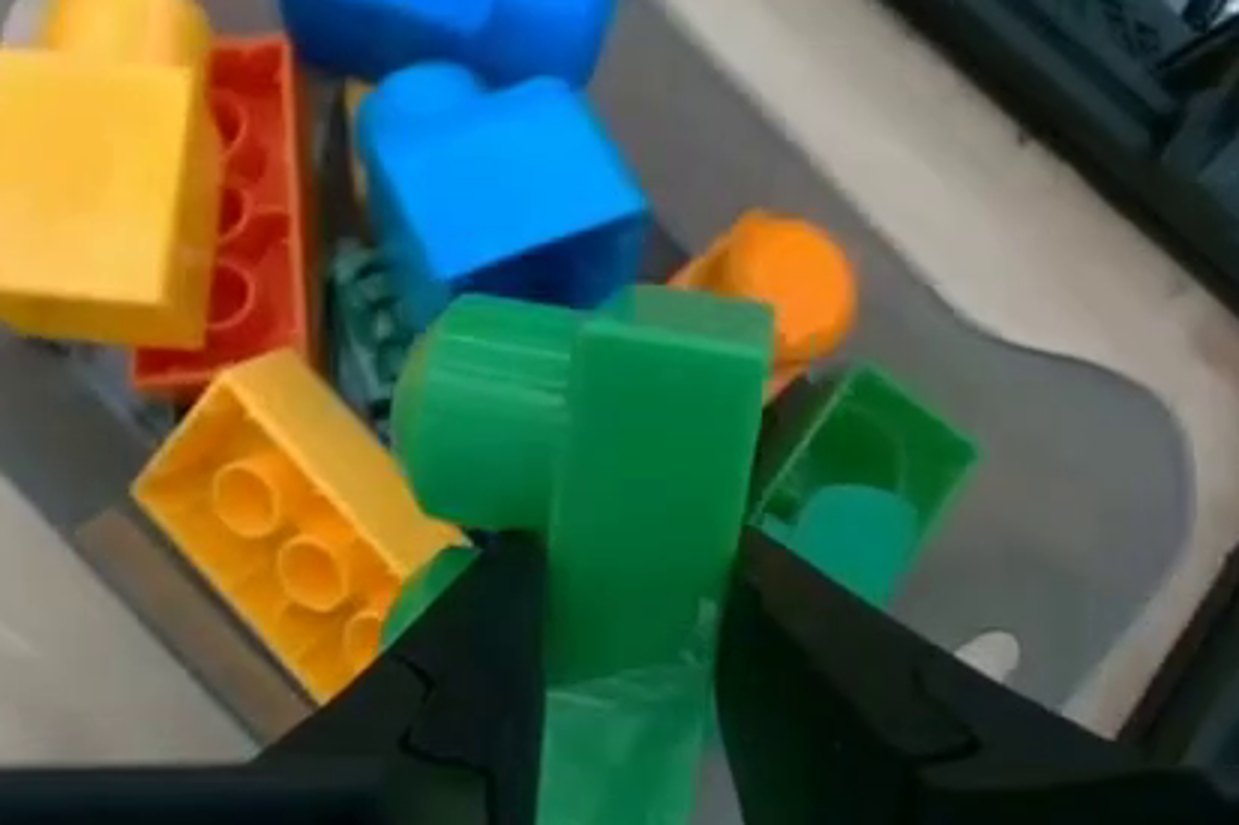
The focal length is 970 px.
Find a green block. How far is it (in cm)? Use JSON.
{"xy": [865, 457], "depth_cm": 19.2}
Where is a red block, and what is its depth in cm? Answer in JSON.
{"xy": [265, 286], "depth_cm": 17.3}
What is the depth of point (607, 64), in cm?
24.0
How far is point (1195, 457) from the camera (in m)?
0.245
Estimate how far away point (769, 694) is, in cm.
8.0
